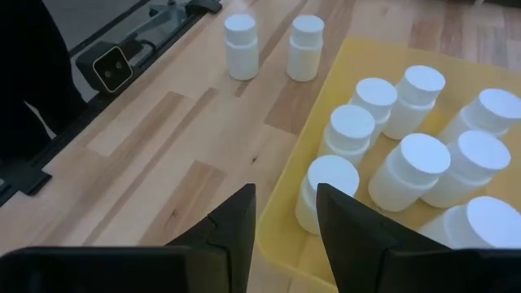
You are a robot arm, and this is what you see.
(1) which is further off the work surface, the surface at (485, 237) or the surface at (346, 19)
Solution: surface at (485, 237)
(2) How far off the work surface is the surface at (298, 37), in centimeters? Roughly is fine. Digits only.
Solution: 6
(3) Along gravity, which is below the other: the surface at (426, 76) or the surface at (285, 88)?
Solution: surface at (285, 88)
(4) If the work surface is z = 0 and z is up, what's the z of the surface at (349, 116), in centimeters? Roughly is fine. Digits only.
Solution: 7
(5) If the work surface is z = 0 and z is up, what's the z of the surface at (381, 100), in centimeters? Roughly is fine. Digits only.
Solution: 7
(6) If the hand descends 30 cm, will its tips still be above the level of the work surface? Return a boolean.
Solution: false
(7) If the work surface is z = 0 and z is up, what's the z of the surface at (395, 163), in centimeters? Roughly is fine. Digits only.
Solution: 6
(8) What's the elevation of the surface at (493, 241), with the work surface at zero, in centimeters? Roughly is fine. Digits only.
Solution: 7
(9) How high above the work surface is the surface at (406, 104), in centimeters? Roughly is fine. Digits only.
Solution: 5
